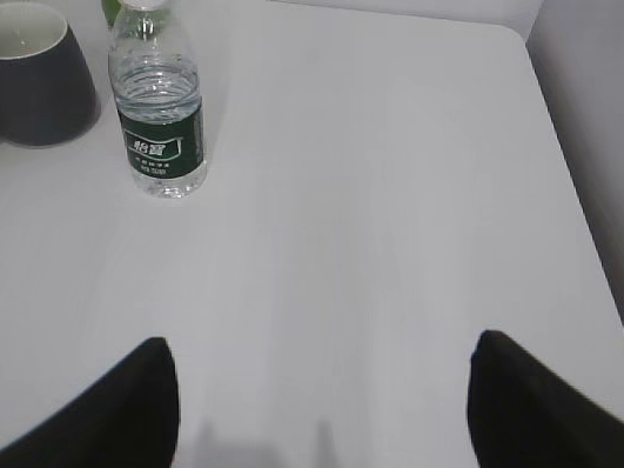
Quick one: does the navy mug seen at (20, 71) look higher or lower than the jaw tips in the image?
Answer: Higher.
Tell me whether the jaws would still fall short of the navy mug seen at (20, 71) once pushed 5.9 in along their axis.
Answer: Yes.
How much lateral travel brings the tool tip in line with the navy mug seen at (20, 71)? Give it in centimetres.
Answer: 21.6 left
